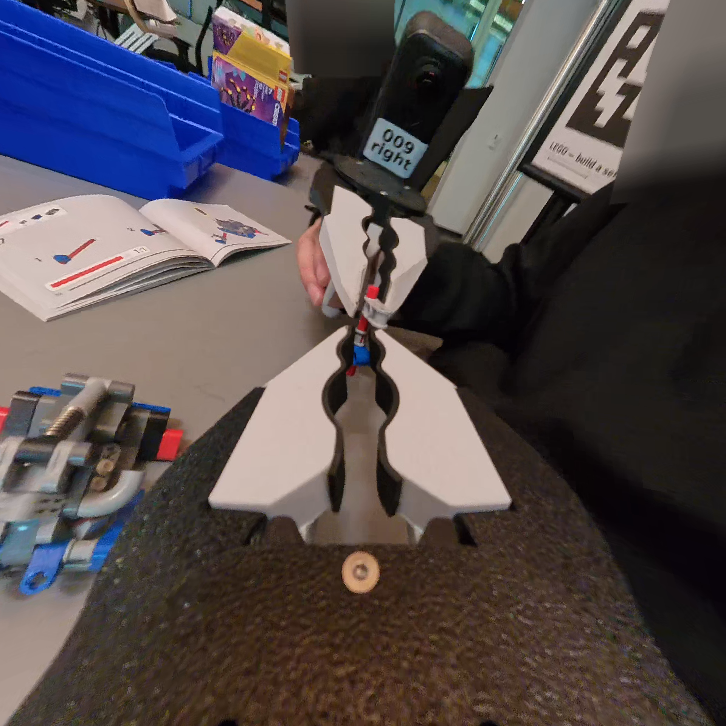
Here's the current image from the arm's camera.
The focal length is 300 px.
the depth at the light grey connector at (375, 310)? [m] 0.139
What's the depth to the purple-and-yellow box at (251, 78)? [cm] 56.5
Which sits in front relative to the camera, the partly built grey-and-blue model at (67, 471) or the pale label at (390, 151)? partly built grey-and-blue model
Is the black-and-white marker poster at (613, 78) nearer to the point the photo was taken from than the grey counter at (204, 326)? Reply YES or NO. NO
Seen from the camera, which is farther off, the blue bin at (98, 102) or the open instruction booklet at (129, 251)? blue bin
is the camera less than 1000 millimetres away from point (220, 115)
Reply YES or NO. YES
